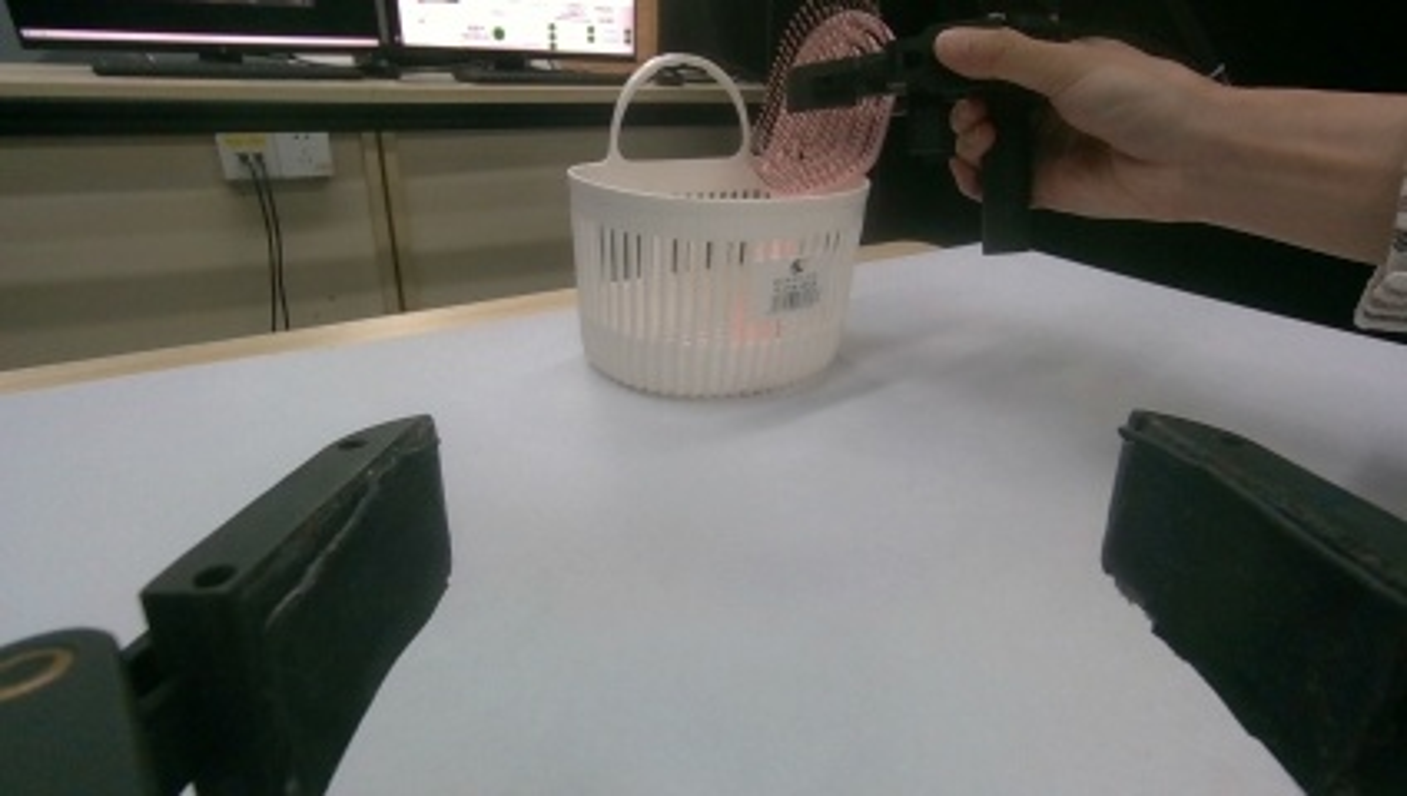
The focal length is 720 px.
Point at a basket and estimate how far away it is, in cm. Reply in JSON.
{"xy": [715, 260], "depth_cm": 32.3}
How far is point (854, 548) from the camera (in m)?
0.26
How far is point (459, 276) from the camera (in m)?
1.54
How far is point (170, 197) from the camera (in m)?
1.18
